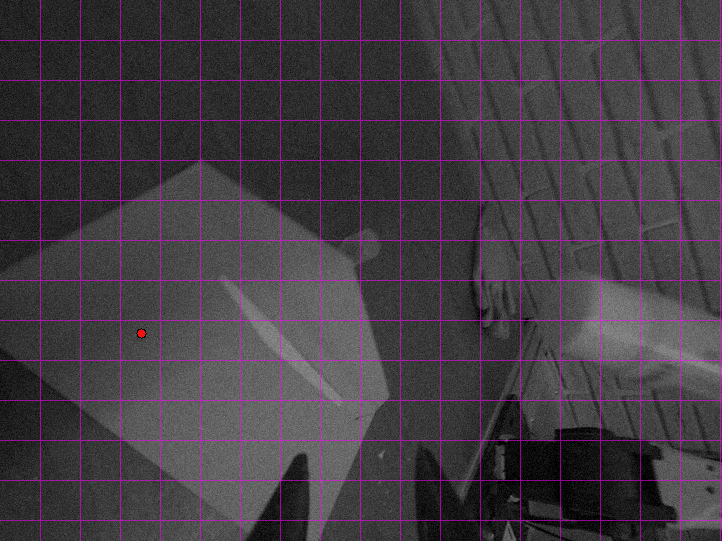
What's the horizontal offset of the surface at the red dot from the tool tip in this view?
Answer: left 11.7 cm
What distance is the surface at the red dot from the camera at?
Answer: approximately 16.8 cm
